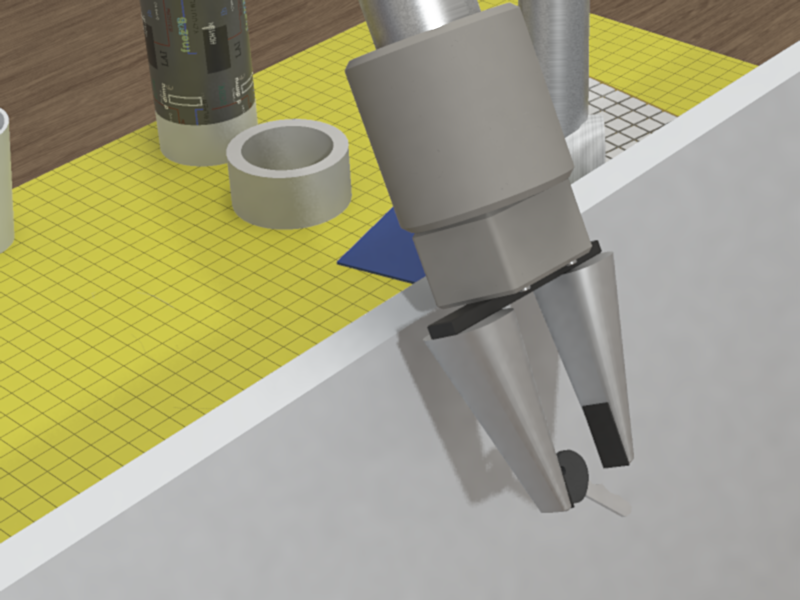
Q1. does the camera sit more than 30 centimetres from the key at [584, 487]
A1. yes

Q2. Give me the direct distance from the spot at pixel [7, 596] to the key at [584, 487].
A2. 23.9 centimetres

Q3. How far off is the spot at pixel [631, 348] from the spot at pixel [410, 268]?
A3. 43.3 centimetres

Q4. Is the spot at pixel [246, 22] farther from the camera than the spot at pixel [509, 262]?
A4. yes

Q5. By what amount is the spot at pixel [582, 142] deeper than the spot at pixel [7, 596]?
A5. 46.6 centimetres

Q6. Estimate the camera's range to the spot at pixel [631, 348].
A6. 83.3 centimetres

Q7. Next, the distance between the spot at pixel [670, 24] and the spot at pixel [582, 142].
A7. 253.8 centimetres

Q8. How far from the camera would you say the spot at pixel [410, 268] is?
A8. 124.9 centimetres

